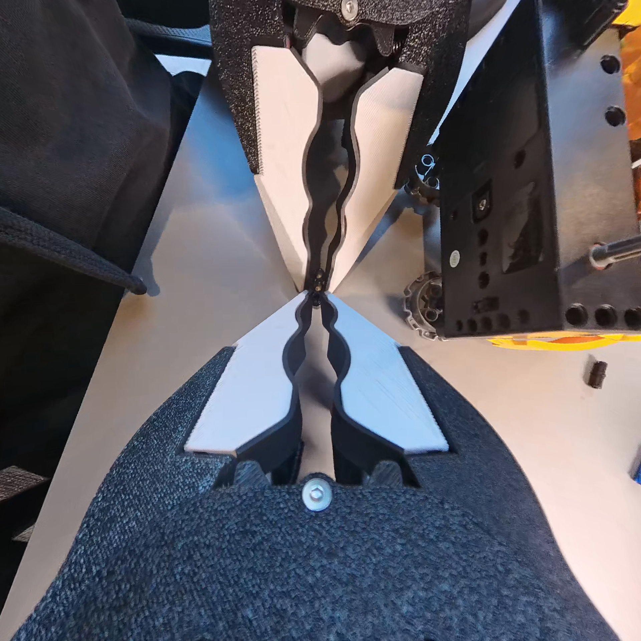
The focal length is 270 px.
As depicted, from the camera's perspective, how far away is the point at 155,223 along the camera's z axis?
17.0 cm

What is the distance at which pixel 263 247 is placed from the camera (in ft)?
0.56

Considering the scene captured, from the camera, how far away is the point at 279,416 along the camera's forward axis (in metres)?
0.07

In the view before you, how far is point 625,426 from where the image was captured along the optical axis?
154 mm

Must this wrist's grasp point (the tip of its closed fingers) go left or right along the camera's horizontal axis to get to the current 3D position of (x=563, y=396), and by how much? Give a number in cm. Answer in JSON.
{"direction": "right", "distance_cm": 14.2}

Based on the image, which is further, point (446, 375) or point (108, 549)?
point (446, 375)

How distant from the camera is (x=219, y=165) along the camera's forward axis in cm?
17.9

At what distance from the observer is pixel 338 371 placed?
0.365ft

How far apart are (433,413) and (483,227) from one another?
0.07 m

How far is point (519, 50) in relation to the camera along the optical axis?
0.279ft

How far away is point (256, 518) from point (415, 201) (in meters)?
0.19

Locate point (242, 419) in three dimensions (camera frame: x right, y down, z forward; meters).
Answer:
(-0.020, 0.026, 0.070)

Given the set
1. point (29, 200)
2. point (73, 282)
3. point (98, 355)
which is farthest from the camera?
point (98, 355)

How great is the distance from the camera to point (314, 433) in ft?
0.49

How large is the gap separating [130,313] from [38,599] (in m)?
0.14

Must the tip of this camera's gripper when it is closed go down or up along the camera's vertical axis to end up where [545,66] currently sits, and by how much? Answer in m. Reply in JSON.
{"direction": "up", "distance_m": 0.057}

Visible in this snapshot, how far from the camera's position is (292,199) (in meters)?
0.12

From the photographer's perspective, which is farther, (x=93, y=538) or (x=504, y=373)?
(x=504, y=373)

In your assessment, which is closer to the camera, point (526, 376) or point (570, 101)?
point (570, 101)

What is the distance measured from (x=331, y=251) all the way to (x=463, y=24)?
9.6 centimetres

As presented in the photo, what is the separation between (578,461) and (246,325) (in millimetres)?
203

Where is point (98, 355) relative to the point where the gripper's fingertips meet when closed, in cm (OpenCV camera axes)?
(-14.0, 3.6, 1.7)

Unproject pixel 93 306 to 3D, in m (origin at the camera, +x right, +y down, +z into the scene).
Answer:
(-0.132, -0.008, 0.157)

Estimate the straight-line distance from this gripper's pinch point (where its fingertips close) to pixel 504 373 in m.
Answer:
0.12

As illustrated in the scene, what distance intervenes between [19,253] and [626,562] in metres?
0.33

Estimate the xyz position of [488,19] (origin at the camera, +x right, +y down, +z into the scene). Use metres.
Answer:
(0.127, -0.227, 0.203)

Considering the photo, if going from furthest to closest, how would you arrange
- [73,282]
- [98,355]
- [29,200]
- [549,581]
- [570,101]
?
[98,355] > [73,282] > [29,200] > [570,101] > [549,581]
